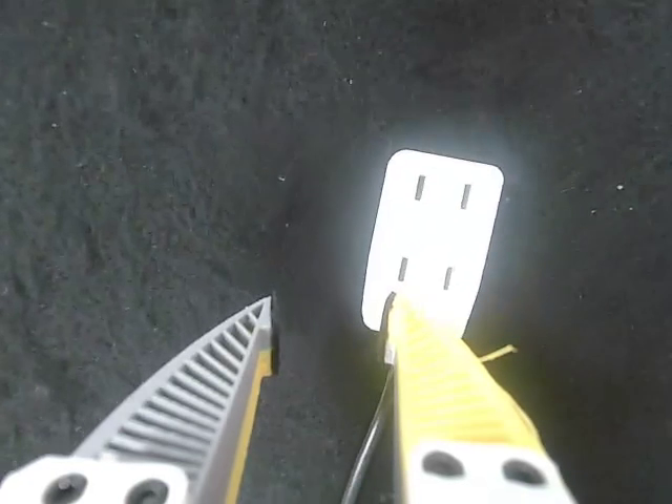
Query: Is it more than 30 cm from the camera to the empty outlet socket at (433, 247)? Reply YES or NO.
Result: NO.
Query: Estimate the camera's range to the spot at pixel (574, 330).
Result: 14.4 cm.
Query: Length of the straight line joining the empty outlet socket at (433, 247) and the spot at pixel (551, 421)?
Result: 6.4 cm.
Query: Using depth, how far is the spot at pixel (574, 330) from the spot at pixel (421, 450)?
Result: 9.3 cm.
